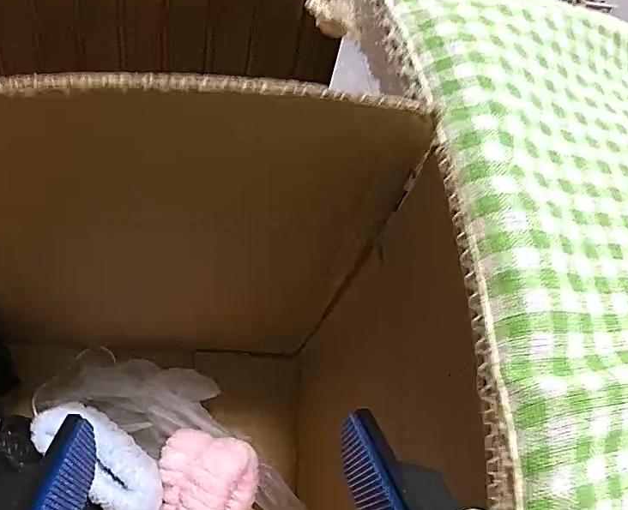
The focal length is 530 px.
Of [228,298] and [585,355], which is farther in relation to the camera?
[228,298]

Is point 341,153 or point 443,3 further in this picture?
point 443,3

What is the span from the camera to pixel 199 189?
0.640 feet

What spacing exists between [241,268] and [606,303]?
164mm

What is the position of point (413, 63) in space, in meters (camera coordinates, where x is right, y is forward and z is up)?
(0.041, 0.197, 0.075)

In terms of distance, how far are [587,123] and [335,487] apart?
0.214m

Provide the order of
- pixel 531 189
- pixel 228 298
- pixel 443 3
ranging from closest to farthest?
pixel 531 189, pixel 443 3, pixel 228 298

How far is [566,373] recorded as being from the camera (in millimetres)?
134

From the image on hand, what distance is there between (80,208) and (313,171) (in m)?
0.094

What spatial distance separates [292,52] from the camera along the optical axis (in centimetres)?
35.0

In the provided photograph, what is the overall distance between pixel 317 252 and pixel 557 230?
4.41 inches

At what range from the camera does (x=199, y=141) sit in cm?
17.4

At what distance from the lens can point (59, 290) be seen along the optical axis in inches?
10.23

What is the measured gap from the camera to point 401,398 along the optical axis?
0.188m

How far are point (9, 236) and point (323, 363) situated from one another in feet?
0.616

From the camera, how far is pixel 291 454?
1.145 ft

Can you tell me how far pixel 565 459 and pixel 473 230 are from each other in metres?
0.071

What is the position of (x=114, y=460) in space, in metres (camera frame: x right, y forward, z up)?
(-0.109, 0.265, -0.116)

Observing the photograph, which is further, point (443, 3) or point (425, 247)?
point (443, 3)

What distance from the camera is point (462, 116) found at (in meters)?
0.176

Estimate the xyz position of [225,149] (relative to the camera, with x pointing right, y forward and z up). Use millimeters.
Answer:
(-30, 178, 37)

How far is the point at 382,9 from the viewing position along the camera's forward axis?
22.3 cm

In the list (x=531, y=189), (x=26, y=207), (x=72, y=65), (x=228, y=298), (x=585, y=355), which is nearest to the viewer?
(x=585, y=355)
